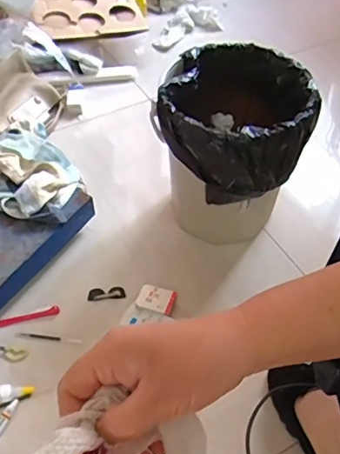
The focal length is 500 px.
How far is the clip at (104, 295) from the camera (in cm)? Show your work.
Endpoints: (87, 295), (125, 292)
Actual size ≈ 6.5 cm
Size in the image = √((125 - 87)² + (295 - 292)²) = 38 px
Depth = focal length × actual size / size in the image = 500 × 6.5 / 38 = 85.5 cm
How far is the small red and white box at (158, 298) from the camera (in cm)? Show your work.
Endpoints: (138, 294), (174, 305)
Actual size ≈ 6.3 cm
Size in the image = √((174 - 138)² + (305 - 294)²) = 38 px
Depth = focal length × actual size / size in the image = 500 × 6.3 / 38 = 82.9 cm
